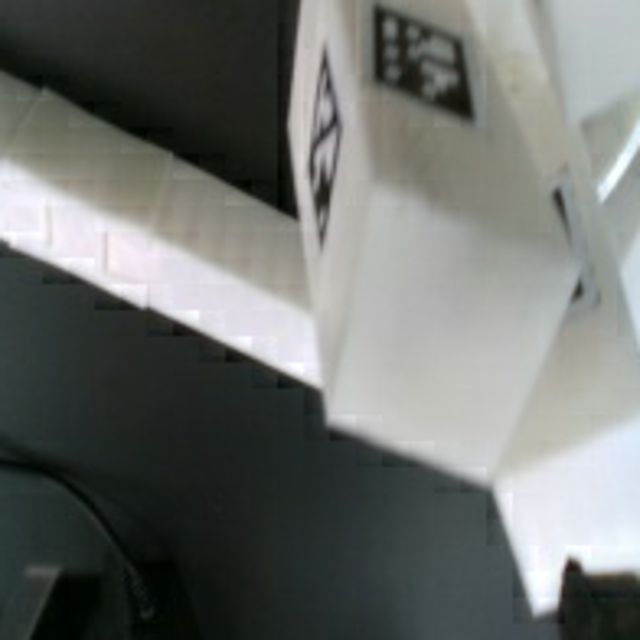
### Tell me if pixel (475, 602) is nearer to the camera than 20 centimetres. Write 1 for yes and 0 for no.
0

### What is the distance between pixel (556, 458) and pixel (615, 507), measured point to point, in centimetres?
1.8

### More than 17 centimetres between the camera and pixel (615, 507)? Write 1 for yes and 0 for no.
0

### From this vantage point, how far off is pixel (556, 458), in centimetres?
12.1

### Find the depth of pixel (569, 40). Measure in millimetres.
83

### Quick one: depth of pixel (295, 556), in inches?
12.0

